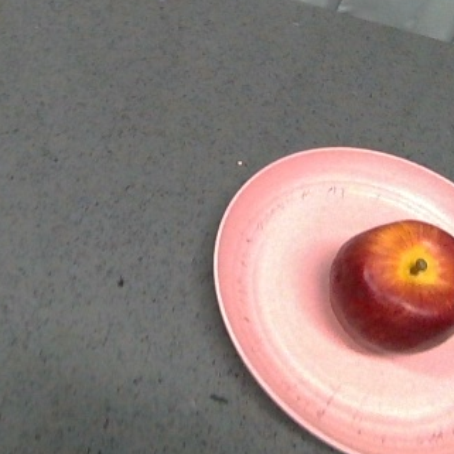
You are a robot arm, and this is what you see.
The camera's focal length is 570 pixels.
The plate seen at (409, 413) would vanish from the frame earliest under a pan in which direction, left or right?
left

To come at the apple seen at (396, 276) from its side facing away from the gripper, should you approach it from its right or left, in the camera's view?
right

